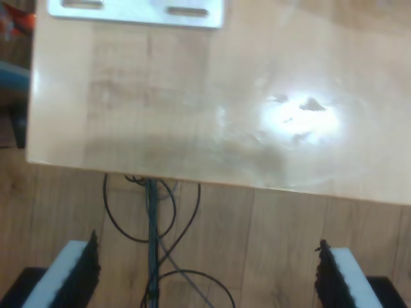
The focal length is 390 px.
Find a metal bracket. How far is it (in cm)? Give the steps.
Position in the image: (135, 13)
Opposite edges: (49, 14), (223, 14)
Size in the image = 223 − 49 = 174 px
Real size ≈ 13.0 cm
Distance = focal length × real size / size in the image = 390 × 13.0 / 174 = 29.1 cm
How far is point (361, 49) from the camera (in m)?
0.295
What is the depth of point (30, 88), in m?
0.301
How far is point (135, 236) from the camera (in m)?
1.109
